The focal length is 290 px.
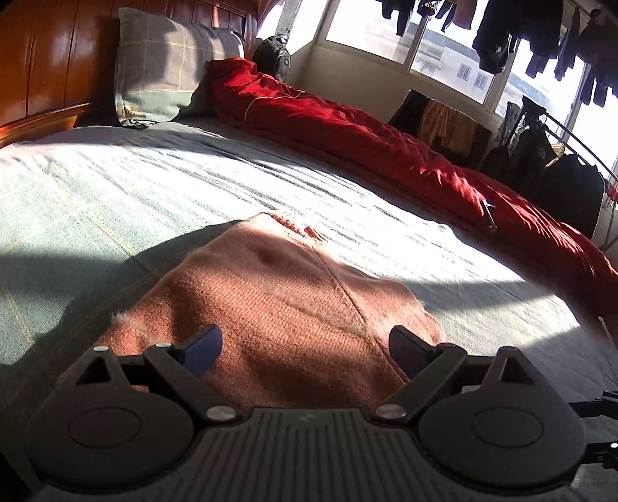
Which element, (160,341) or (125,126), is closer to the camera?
(160,341)

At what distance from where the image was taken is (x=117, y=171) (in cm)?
39.6

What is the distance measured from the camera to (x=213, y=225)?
1.163 ft

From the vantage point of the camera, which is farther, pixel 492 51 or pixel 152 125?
pixel 492 51

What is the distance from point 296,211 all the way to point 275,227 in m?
0.159

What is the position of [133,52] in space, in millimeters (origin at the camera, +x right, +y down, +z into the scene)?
(-465, -564, 516)

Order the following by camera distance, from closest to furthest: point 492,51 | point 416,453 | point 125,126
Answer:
point 416,453 → point 125,126 → point 492,51

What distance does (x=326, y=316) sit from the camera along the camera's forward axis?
21.6 centimetres

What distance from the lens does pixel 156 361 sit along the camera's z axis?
7.9cm

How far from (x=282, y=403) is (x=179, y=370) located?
0.330 ft

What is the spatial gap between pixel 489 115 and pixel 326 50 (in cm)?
149.5

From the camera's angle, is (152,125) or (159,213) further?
(152,125)

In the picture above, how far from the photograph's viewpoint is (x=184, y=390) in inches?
2.68

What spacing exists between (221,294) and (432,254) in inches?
17.30

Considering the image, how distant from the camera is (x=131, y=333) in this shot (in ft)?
0.524

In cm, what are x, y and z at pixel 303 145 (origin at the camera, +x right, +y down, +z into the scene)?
(-0.8, -33.7, 79.6)

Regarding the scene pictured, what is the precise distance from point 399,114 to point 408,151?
3.377 feet

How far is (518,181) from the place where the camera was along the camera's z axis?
48.92 inches

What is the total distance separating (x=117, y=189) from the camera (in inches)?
13.79

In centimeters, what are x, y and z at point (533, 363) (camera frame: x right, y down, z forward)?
(35.6, 16.0, 32.4)

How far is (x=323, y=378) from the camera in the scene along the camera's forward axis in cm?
17.2

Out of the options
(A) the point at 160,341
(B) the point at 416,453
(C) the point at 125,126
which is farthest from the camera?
(C) the point at 125,126

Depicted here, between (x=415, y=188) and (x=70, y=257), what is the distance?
2.543 ft
